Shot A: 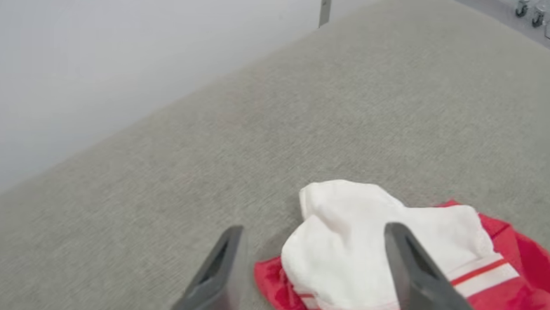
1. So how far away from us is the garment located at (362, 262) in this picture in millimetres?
The camera is 184 millimeters from the garment located at (362, 262).
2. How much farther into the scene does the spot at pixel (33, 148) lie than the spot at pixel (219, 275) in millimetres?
357 millimeters farther.
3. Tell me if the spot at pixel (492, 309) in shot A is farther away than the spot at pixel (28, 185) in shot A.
No.
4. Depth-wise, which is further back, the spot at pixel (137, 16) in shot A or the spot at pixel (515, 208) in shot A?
It's the spot at pixel (137, 16) in shot A.
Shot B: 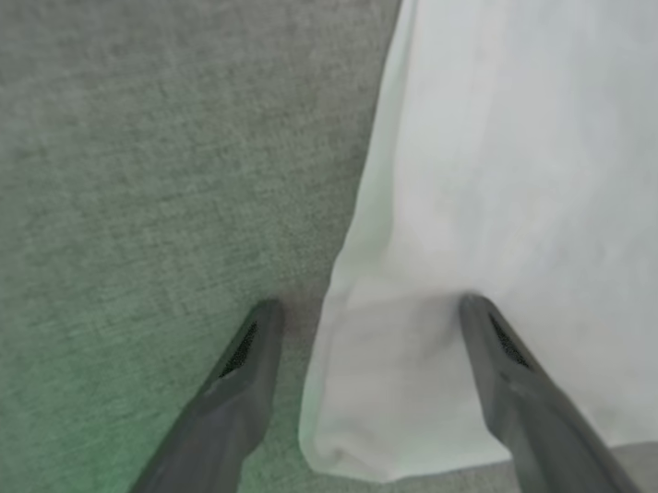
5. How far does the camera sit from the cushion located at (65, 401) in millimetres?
90 millimeters.
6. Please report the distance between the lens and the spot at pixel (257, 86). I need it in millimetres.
Approximately 86 millimeters.
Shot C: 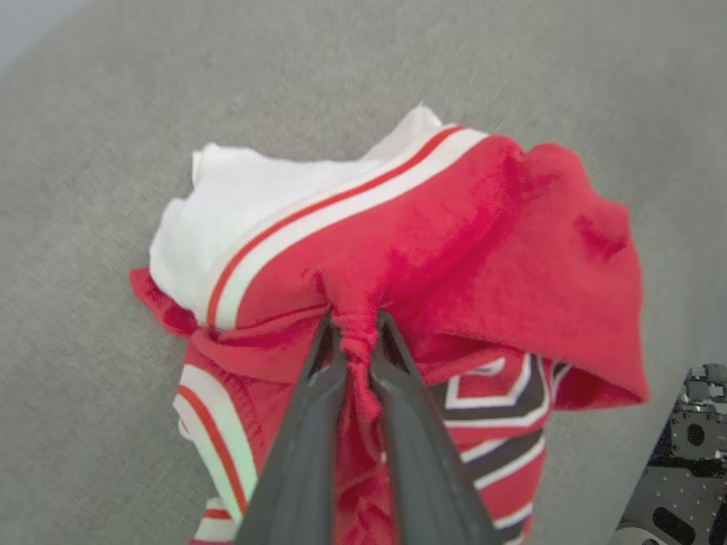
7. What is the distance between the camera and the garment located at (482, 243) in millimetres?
Its depth is about 115 millimeters.
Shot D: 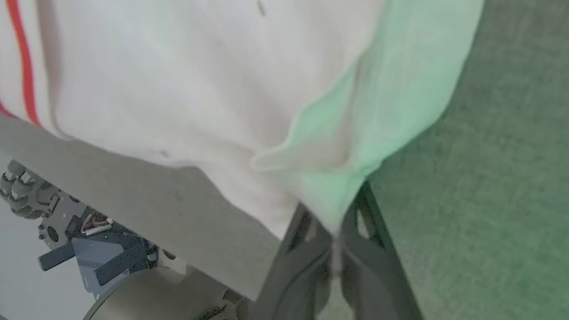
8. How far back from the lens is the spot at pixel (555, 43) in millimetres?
77 millimeters or so.
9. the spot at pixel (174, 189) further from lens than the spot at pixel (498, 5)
Yes.
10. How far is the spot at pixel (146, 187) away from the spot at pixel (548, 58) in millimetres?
Roughly 149 millimeters in a straight line.
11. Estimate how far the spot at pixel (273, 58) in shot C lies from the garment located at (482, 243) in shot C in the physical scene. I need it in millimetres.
~206 millimeters
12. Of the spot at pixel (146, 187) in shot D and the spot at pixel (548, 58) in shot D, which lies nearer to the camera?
The spot at pixel (548, 58) in shot D sits closer.
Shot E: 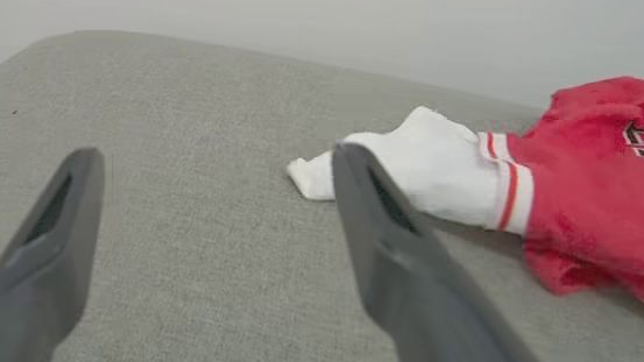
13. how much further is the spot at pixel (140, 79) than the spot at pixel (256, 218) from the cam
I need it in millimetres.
About 113 millimeters.
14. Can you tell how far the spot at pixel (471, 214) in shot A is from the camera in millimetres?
Somewhere near 220 millimeters.
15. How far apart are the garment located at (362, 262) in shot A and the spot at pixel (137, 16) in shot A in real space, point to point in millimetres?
Somewhere around 413 millimeters.
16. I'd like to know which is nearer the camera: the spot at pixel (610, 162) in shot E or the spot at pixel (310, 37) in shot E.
The spot at pixel (610, 162) in shot E is in front.
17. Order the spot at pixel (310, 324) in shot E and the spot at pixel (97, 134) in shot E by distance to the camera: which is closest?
The spot at pixel (310, 324) in shot E, it seems.
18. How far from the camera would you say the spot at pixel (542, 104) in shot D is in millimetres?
83 millimeters from the camera.
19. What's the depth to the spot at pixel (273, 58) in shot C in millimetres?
It's 244 millimeters away.
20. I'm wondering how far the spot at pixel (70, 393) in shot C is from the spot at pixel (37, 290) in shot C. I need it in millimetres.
Just about 59 millimeters.
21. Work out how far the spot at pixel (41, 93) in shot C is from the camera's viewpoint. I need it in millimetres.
Roughly 232 millimeters from the viewpoint.
